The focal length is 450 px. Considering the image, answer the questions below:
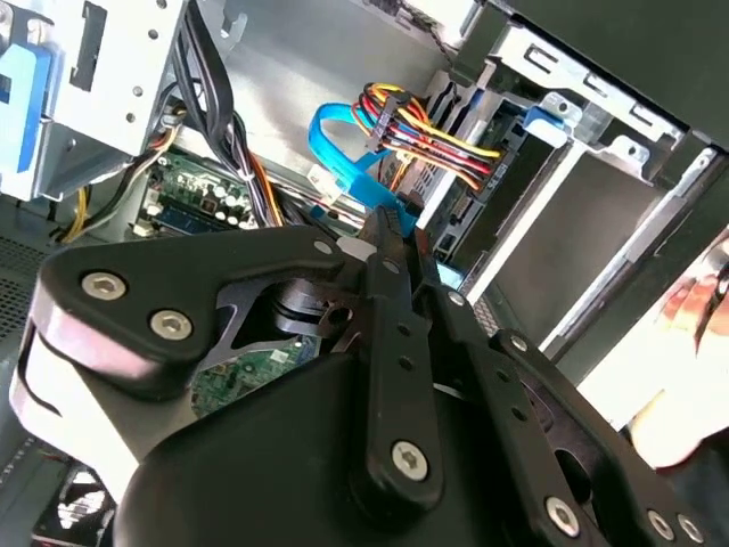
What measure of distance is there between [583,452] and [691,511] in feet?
0.07

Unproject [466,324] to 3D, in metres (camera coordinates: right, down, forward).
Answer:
(0.027, 0.014, 0.120)

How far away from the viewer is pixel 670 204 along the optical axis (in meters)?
0.18

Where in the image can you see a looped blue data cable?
(334, 161)

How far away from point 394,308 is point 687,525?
69 mm

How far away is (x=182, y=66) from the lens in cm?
20.0

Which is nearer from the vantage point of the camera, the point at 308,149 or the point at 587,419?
the point at 587,419

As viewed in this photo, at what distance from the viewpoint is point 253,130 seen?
32.4 cm

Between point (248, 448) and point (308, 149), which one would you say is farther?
point (308, 149)

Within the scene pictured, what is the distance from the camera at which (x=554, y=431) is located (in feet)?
0.34

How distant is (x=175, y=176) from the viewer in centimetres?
32.0

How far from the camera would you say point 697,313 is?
1.248ft

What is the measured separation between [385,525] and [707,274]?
442mm

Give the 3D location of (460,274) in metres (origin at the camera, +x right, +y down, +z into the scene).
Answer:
(0.044, 0.002, 0.206)

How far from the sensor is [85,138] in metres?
0.20

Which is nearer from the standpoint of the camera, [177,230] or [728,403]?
[177,230]

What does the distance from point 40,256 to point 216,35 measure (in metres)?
0.19

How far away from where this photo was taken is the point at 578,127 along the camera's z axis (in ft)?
0.58
